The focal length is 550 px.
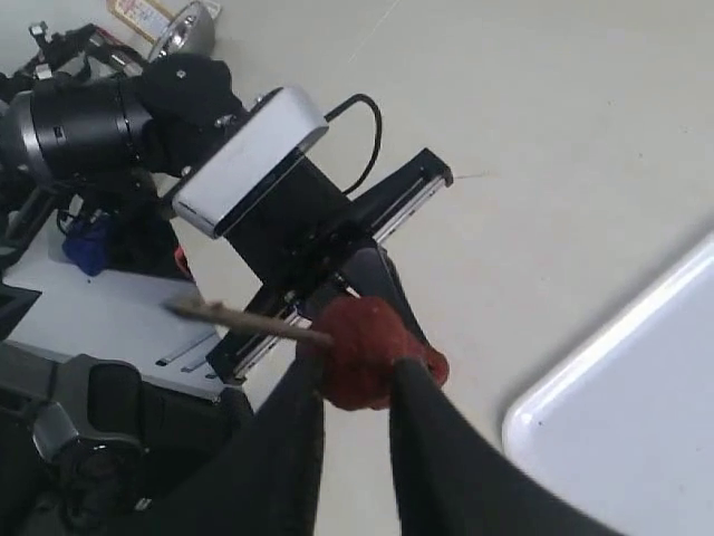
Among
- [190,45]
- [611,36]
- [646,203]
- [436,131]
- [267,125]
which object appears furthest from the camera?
[190,45]

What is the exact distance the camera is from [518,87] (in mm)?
589

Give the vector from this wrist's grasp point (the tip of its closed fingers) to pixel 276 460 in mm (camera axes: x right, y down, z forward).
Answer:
(-11, -2, -42)

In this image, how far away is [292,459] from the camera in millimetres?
78

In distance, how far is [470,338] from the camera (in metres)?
0.48

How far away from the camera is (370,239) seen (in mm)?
265

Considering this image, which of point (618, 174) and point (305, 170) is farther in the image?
point (618, 174)

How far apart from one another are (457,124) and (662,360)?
1.116 ft

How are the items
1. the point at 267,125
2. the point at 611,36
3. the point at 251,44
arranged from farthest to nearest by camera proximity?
the point at 251,44 → the point at 611,36 → the point at 267,125

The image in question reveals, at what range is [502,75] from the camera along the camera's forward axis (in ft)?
2.02

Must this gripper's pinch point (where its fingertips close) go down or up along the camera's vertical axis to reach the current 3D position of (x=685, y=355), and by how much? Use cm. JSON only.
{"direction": "down", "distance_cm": 4.0}

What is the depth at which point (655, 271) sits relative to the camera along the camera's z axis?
0.41 m

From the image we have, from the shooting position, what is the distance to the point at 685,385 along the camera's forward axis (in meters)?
0.36

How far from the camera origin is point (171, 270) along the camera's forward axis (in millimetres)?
1342

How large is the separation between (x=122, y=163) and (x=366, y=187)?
0.36 m

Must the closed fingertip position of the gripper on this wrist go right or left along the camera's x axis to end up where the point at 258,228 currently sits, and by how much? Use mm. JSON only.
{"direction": "left", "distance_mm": 51}

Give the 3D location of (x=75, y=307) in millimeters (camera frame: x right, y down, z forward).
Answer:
(-643, 140, 1275)

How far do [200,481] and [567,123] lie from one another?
525 millimetres

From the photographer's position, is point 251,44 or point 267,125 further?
point 251,44

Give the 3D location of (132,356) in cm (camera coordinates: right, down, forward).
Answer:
(-55.6, 27.4, 138.2)

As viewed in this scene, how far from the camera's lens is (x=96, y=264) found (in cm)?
125.2

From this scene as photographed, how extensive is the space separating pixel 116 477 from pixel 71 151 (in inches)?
11.88

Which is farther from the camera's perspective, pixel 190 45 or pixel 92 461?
pixel 190 45

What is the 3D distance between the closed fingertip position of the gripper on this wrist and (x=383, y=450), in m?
0.40

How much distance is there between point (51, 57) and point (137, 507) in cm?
131.1

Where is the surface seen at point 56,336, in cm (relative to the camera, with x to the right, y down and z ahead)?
(-68.7, 20.7, 127.6)

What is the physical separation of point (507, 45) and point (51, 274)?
1075 mm
